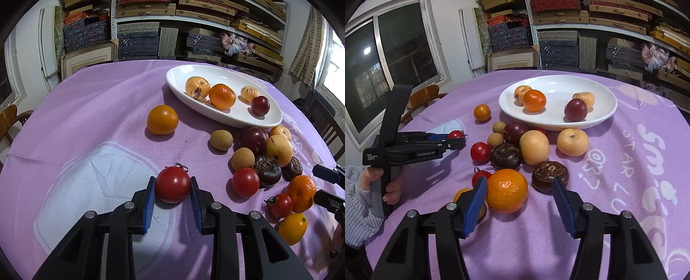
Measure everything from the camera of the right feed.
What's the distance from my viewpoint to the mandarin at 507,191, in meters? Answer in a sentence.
The distance between the lens and the mandarin at 507,191 is 0.119 meters.
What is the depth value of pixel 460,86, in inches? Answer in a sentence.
Measured from the camera, pixel 460,86 is 24.6 inches away.
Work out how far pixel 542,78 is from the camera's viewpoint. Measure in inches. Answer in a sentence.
Looking through the camera, pixel 542,78 is about 14.7 inches away.
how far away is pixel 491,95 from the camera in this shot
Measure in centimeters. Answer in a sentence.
The camera is separated from pixel 491,95 by 40.3 centimeters.
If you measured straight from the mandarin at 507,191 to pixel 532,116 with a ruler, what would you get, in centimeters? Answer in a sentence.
A straight line from the mandarin at 507,191 to pixel 532,116 would be 17.7 centimeters long.
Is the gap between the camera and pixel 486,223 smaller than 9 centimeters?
No
